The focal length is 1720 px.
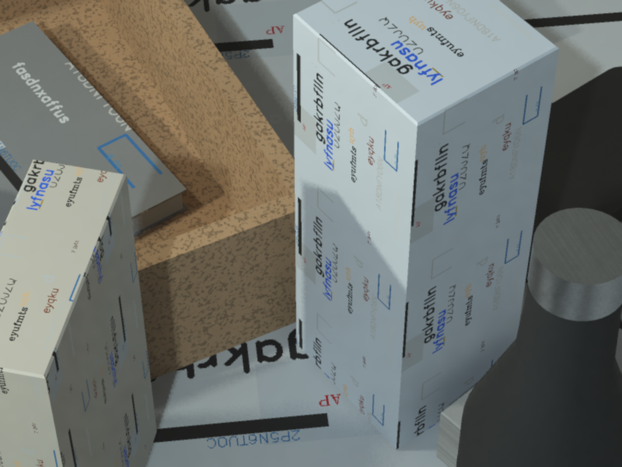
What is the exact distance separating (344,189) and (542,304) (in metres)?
0.16

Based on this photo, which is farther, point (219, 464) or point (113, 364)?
point (219, 464)

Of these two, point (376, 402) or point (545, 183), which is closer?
point (376, 402)

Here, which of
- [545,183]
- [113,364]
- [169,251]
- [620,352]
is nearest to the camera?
[113,364]

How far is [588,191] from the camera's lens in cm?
82.5

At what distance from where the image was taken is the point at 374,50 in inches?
24.15

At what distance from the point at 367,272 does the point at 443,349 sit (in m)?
0.05

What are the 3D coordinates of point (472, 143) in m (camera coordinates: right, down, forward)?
(0.058, -0.032, 0.619)

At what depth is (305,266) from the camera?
725mm

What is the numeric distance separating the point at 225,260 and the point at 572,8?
0.30 m

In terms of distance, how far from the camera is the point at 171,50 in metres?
0.83

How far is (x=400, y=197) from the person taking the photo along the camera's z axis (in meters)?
0.62

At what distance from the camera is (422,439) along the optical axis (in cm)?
74.1

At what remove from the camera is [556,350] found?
523 millimetres

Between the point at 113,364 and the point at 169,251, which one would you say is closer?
the point at 113,364

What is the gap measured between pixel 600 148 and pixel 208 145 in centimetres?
19.2

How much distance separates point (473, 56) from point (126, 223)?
0.14 m

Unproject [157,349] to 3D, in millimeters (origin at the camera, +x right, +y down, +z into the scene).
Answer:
(-67, 51, 749)

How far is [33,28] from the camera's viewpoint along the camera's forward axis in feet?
2.92

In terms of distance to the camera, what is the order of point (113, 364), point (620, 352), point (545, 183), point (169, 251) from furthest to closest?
point (545, 183) → point (620, 352) → point (169, 251) → point (113, 364)

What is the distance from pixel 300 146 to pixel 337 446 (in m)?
0.14

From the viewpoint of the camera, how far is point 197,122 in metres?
0.83

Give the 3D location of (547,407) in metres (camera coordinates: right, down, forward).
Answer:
(0.074, 0.055, 0.541)
